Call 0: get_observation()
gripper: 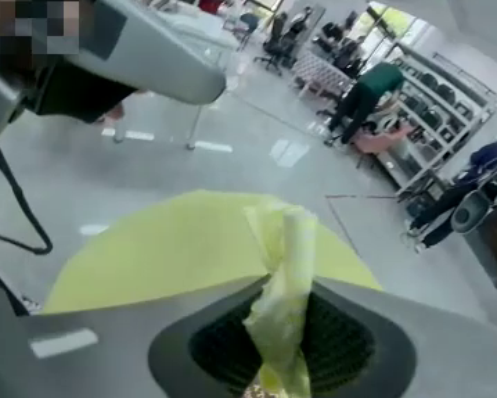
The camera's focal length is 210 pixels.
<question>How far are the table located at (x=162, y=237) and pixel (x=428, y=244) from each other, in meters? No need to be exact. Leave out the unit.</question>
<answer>2.7</answer>
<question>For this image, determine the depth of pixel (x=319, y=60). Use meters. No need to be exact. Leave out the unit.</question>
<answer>2.9</answer>
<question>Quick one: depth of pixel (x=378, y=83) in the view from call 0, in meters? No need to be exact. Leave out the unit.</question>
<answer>1.9</answer>
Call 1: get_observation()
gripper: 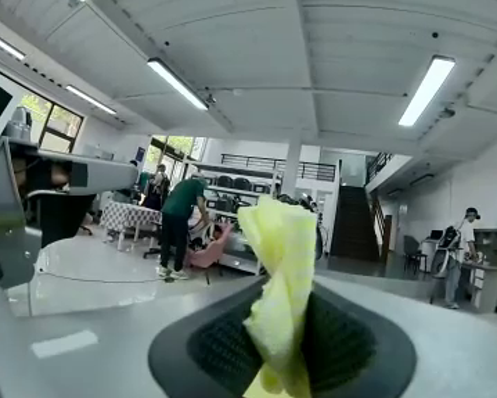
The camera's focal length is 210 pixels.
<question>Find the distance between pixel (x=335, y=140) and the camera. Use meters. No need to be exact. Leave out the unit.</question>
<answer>3.6</answer>
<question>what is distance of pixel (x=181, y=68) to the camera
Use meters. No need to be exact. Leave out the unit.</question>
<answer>2.6</answer>
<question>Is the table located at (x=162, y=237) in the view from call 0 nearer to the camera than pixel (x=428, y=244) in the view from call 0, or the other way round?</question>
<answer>table located at (x=162, y=237) in the view from call 0</answer>
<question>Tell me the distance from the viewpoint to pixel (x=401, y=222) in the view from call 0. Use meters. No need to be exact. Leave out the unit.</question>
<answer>2.2</answer>
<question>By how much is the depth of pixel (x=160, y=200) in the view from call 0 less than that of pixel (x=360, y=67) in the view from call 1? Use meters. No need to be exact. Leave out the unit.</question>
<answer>0.6</answer>
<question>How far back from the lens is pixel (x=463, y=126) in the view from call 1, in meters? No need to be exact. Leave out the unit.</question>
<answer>2.0</answer>
